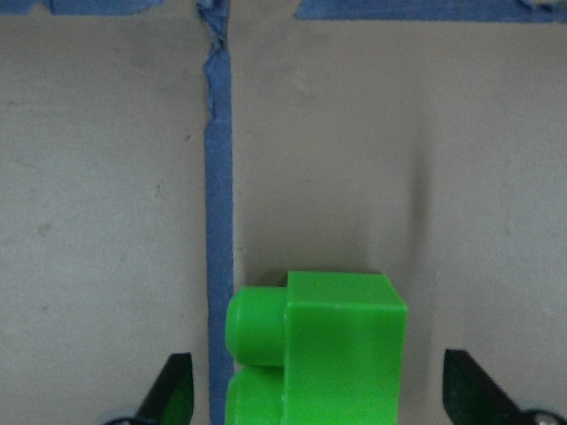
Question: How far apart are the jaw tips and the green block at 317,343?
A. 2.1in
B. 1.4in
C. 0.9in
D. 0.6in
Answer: B. 1.4in

